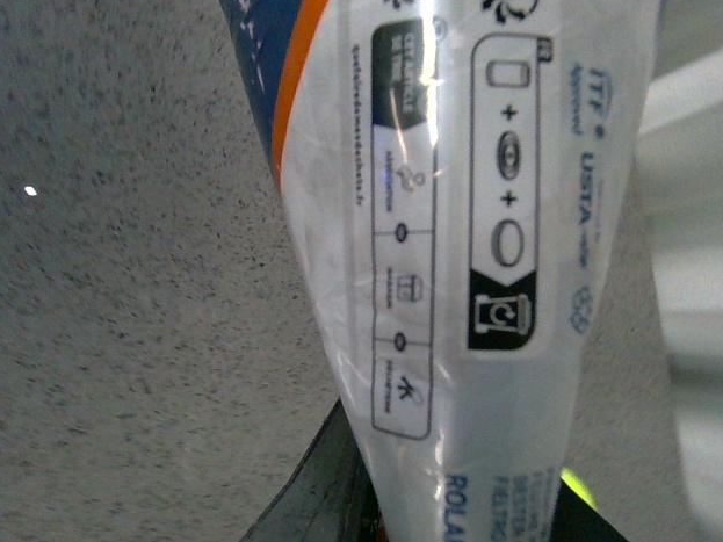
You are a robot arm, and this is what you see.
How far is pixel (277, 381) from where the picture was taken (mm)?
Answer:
256
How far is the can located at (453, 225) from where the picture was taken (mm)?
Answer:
53
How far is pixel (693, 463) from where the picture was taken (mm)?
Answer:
402
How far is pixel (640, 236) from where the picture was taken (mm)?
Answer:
411
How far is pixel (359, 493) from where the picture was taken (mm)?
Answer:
63
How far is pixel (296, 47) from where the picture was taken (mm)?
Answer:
61
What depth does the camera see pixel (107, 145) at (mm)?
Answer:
234
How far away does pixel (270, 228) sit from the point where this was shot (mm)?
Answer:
265
